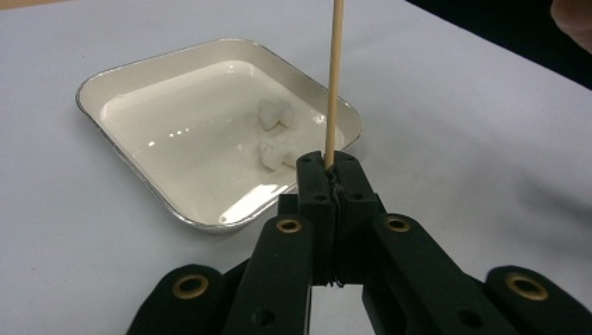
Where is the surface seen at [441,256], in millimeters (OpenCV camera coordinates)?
(30, 18, 61)

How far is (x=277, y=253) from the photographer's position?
6.4cm

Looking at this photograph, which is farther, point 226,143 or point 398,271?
point 226,143

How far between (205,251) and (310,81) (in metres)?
0.15

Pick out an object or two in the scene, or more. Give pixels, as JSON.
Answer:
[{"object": "skewer", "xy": [333, 84]}]

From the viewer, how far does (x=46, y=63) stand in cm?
22.5

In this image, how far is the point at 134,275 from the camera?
14.2 centimetres

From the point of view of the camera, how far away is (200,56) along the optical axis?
0.25 meters

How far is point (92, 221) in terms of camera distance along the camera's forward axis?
6.10 inches

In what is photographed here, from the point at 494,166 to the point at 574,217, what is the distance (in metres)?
0.07

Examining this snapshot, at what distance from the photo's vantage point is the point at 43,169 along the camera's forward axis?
0.17m

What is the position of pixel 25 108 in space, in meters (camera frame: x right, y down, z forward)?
(-0.174, -0.038, 0.194)

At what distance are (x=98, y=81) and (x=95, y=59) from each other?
59 mm

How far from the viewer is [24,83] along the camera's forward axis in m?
0.21

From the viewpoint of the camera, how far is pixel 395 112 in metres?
0.27

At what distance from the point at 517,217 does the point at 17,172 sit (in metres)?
0.32

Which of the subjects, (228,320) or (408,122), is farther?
(408,122)

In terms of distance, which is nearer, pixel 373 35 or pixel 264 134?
pixel 264 134
